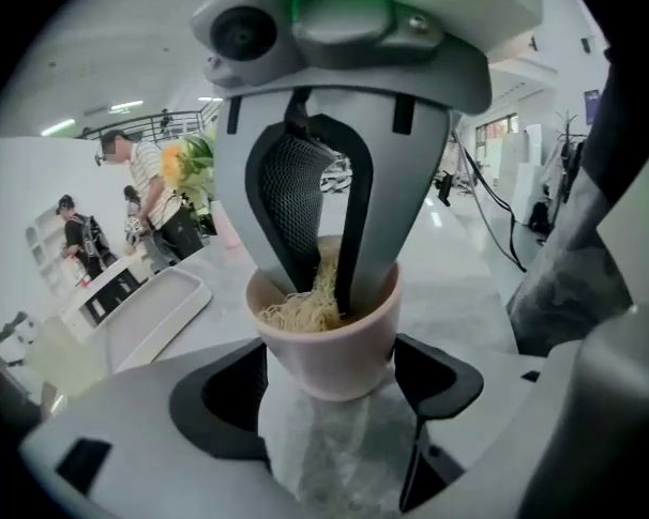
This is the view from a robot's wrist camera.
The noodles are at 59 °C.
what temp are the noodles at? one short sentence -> The noodles are at 59 °C.
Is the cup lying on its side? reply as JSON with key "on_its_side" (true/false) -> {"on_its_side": false}
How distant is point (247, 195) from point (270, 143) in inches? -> 1.2
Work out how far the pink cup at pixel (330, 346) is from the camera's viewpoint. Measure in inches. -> 2.5
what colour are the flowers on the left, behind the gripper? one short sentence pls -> The flowers are yellow-orange.
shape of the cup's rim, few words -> round, circular
